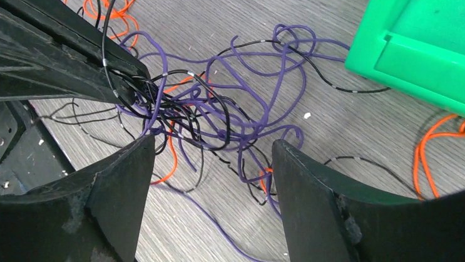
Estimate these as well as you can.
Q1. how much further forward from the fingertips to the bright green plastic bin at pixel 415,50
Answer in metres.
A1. 0.022

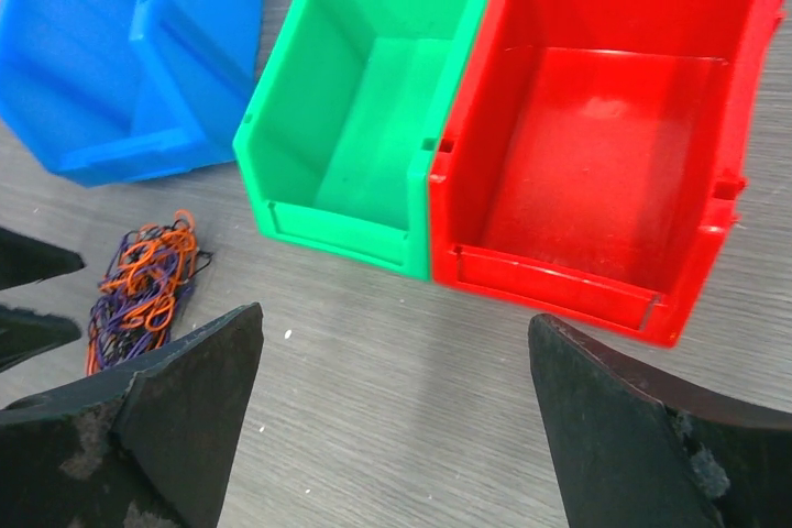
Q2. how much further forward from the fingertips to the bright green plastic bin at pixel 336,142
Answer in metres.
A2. 0.198

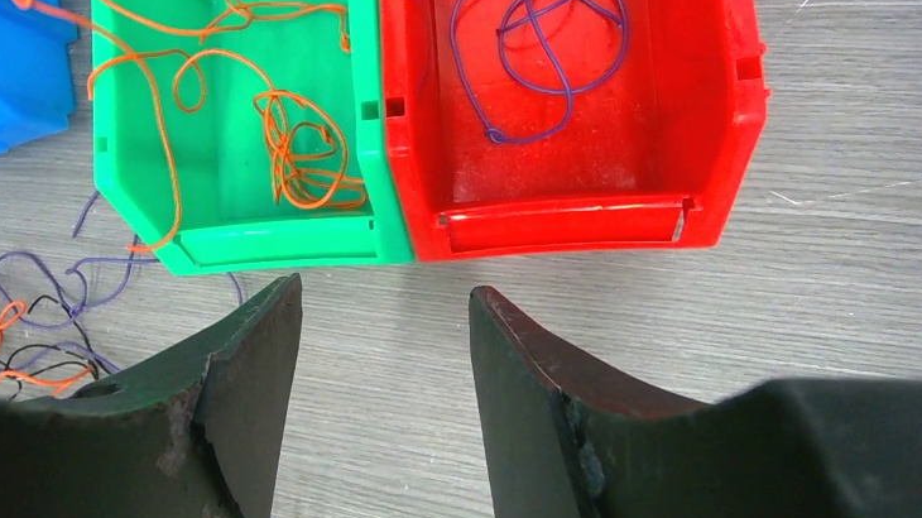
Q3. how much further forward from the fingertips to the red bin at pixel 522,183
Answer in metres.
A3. 0.099

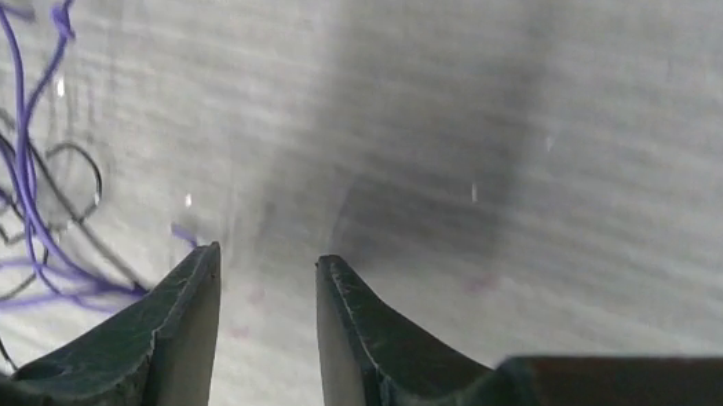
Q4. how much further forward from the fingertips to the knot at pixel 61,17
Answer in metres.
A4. 0.059

